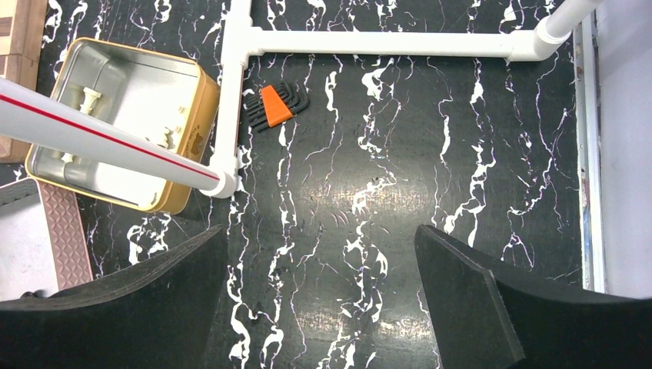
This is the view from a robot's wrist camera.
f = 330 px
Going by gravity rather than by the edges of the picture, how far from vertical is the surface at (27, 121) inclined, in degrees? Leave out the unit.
6
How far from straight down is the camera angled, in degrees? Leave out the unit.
11
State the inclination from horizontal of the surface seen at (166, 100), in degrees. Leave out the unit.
2
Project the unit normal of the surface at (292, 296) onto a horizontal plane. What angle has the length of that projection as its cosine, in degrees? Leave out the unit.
90
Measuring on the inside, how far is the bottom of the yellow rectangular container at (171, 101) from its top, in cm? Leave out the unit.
5.4
